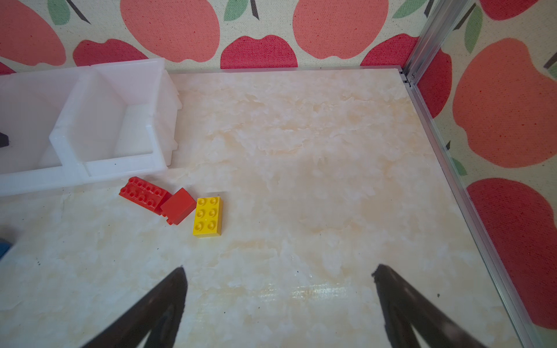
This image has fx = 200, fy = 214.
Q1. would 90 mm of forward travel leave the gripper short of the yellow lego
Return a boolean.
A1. True

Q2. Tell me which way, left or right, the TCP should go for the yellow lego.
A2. Left.

